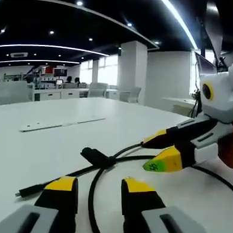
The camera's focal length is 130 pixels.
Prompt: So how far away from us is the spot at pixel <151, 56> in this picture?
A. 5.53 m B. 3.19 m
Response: A. 5.53 m

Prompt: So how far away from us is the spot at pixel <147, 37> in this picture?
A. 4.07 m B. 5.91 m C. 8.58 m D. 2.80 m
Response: A. 4.07 m

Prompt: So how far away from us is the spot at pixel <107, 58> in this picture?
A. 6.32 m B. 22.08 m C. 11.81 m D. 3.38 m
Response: A. 6.32 m

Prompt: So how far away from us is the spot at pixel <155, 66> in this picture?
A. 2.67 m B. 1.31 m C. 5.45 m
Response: C. 5.45 m

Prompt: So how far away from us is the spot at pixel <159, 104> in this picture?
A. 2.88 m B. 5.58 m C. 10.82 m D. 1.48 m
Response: B. 5.58 m

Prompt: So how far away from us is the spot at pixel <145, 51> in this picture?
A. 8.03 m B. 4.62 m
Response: B. 4.62 m

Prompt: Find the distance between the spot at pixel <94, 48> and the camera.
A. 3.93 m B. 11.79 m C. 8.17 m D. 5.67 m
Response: D. 5.67 m

